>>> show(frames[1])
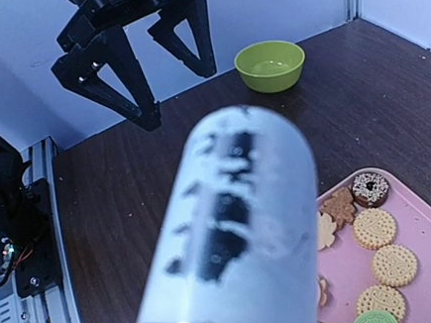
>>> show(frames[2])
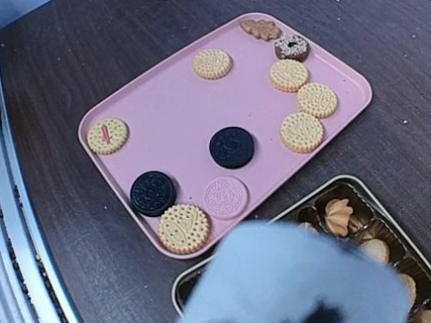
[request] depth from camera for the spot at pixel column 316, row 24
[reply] Roughly 17.7 inches.
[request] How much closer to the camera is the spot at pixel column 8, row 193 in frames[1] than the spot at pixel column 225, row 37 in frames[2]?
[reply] 4.1 inches.
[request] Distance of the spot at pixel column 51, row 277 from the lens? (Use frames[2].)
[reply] Roughly 12.0 inches.
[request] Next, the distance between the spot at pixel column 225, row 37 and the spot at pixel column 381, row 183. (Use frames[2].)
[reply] Roughly 11.1 inches.
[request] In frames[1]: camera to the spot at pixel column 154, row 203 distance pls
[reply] Roughly 16.9 inches.
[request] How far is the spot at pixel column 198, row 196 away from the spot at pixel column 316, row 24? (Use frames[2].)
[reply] Roughly 12.2 inches.
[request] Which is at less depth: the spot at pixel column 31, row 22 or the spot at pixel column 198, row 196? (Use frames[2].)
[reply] The spot at pixel column 198, row 196.
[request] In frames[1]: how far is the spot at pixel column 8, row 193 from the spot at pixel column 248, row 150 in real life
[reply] Roughly 14.0 inches.
